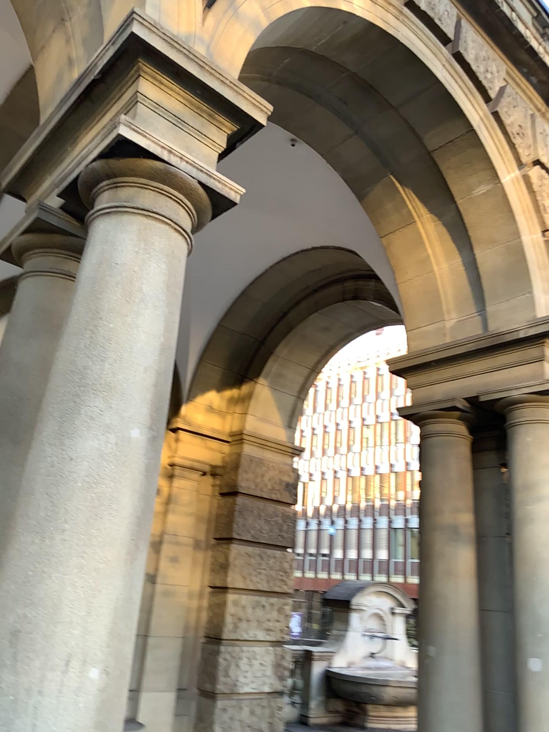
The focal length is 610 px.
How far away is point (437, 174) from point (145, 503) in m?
3.44

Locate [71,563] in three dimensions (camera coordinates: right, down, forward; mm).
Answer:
(-535, 543, 1609)

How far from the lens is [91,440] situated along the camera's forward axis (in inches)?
68.8

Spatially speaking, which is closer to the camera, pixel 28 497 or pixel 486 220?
pixel 28 497

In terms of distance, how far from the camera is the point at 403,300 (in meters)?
4.86

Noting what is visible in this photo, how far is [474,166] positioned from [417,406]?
68.1 inches

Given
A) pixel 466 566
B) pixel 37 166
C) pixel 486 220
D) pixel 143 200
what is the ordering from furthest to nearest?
pixel 486 220 > pixel 466 566 > pixel 37 166 > pixel 143 200

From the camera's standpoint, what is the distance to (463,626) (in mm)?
3828

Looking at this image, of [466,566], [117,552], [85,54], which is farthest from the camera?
[466,566]

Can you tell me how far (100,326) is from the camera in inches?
74.4

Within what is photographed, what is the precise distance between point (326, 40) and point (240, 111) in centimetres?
144

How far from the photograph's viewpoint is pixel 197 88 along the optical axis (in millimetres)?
2229

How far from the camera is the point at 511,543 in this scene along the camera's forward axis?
4.32 m

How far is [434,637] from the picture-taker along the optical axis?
388cm

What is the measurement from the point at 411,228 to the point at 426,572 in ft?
8.16

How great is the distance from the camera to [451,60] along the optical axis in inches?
152

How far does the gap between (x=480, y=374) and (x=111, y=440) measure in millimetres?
3088

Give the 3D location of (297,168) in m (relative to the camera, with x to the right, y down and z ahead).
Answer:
(0.19, -1.47, 4.72)

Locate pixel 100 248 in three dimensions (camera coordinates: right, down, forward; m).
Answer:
(-0.57, -0.36, 2.01)

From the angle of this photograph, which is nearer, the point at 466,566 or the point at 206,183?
the point at 206,183

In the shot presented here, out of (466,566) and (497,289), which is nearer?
(466,566)

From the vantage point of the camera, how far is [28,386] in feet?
7.74

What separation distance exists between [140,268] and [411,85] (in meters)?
2.69
